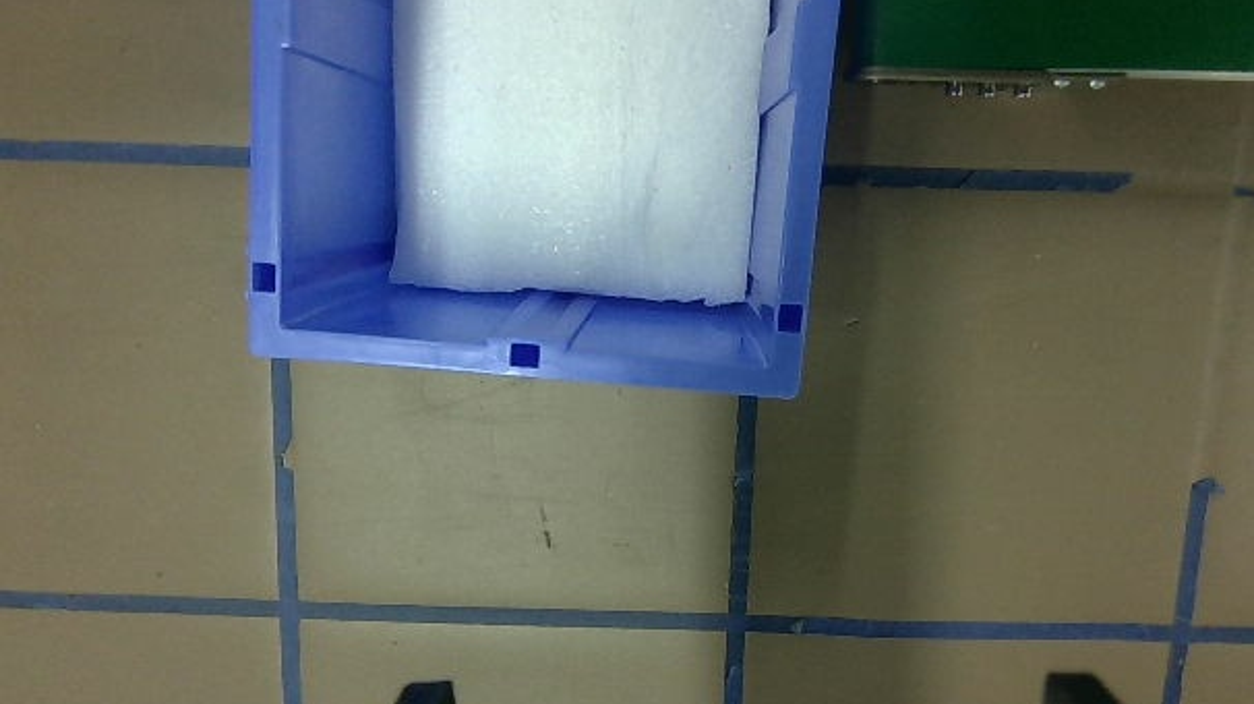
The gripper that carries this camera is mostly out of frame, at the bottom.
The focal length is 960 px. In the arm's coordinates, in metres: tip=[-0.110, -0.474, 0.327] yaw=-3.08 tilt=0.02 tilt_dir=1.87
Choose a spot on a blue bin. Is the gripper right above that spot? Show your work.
Blue bin: pixel (323, 303)
Spot straight below the gripper: (692, 379)
Offset right in the image ≈ -0.150 m
Offset up in the image ≈ 0.051 m
Image right, in the arm's axes = (cos(yaw), sin(yaw)) = (cos(-3.08), sin(-3.08)) = (-0.998, -0.062)
Image up, in the arm's axes = (-sin(yaw), cos(yaw)) = (0.062, -0.998)
Move = offset right * image right + offset up * image up = -0.150 * (-0.998, -0.062) + 0.051 * (0.062, -0.998) = (0.153, -0.042) m
Goal = tip + move = (-0.110, -0.474) + (0.153, -0.042) = (0.043, -0.516) m
Length of the move = sqrt(0.153^2 + (-0.042)^2) = 0.159 m
Lined up (within 0.02 m)? 0.159 >= 0.02, so no
